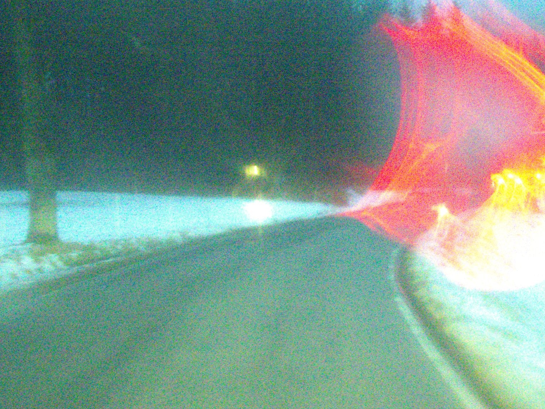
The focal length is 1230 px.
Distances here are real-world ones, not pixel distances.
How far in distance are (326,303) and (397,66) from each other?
6.38m

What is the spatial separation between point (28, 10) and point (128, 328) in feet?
58.8

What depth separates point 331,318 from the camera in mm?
13871

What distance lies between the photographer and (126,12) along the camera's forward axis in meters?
31.9

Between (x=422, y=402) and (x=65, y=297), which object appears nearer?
(x=422, y=402)

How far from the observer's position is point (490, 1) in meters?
9.87

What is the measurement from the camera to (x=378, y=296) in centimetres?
1664

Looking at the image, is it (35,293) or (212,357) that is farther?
(35,293)

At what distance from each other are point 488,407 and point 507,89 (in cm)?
271

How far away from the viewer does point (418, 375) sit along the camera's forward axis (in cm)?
1010

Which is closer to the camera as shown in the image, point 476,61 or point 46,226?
point 476,61

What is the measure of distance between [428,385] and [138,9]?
2233 centimetres

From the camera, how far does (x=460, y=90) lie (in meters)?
9.99

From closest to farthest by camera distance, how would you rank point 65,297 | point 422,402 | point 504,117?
1. point 422,402
2. point 504,117
3. point 65,297

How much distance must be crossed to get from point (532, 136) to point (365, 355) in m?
2.56

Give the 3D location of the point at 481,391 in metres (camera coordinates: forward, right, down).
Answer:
(9.70, 1.66, 1.47)

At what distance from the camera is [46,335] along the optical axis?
1283 centimetres

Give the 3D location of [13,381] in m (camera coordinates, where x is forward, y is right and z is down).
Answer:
(9.91, -2.09, 1.42)

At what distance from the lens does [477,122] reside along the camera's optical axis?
1005 centimetres

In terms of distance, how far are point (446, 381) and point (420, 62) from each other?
8.59 ft

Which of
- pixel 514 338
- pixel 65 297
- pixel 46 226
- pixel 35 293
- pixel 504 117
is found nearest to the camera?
pixel 504 117

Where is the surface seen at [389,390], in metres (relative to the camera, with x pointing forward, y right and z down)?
(9.34, 0.89, 1.41)

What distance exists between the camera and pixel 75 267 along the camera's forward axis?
25.7 meters
